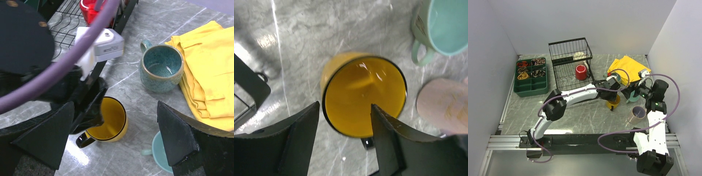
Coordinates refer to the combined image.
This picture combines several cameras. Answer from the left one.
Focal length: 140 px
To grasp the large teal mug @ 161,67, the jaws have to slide right.
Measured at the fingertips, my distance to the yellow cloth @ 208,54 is 342 millimeters.
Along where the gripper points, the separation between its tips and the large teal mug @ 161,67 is 213 millimeters.
